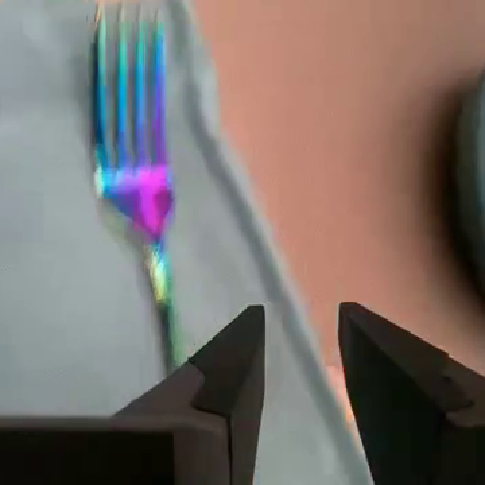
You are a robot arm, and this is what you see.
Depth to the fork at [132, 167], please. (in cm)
The fork at [132, 167] has a depth from the camera of 15.4 cm.
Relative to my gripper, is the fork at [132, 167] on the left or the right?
The fork at [132, 167] is positioned to the gripper's left.
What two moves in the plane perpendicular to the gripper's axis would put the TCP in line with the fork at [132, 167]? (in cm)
The in-plane displacement from the gripper axis to the fork at [132, 167] amounts to 5.7 cm left and 2.9 cm up.
